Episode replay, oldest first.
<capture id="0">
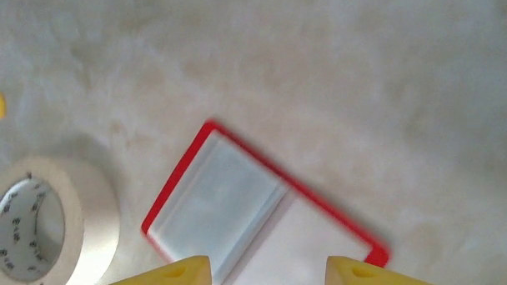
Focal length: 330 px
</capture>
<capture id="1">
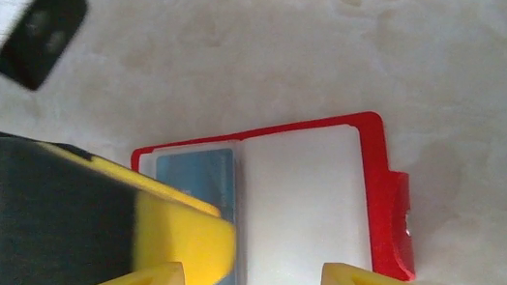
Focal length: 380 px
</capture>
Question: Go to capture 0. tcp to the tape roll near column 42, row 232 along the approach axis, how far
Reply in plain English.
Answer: 6.4 inches along the approach axis.

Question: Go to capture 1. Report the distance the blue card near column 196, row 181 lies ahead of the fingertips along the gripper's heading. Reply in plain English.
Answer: About 4.4 inches, forward only.

